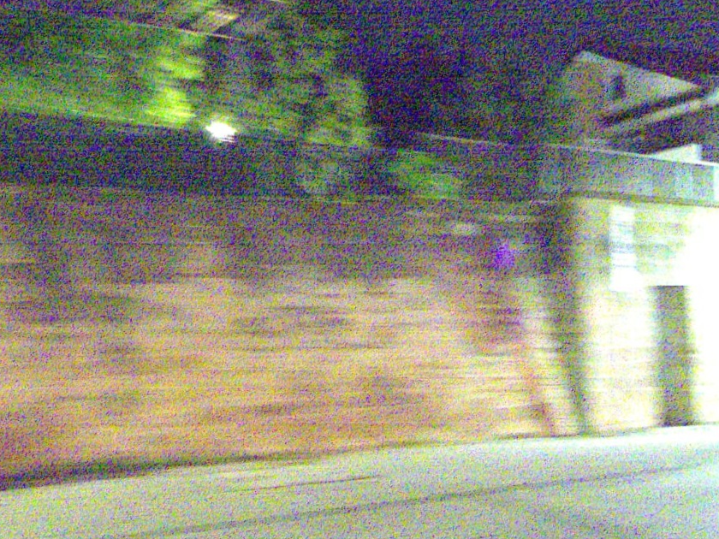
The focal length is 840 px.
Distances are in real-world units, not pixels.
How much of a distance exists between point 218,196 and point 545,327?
5483 mm

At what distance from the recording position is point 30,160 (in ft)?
30.6

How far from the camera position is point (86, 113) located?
1072 cm

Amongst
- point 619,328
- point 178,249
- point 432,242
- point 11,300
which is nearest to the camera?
point 11,300

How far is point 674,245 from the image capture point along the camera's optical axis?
1423 centimetres

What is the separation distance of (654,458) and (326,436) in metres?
3.63

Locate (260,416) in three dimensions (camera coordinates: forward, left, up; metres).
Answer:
(9.19, 1.10, -1.56)

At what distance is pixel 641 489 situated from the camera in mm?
8037

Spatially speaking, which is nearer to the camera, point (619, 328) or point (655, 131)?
point (619, 328)

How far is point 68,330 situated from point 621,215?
861cm

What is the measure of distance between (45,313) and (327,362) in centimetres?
340

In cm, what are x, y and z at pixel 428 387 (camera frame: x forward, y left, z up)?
(1085, -85, -145)

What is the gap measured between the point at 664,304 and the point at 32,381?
34.8 feet

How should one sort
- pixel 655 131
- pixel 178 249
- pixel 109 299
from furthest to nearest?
pixel 655 131
pixel 178 249
pixel 109 299

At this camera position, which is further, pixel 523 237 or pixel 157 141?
pixel 523 237

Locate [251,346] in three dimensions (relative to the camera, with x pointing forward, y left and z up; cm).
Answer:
(927, 121, -83)

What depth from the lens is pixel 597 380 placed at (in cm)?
1279

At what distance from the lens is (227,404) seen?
8970mm

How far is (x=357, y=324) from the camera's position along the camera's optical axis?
404 inches

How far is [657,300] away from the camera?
1453 cm

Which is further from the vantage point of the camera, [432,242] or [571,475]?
[432,242]

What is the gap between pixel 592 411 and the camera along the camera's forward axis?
12665 mm

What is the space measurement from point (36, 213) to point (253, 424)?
319 cm
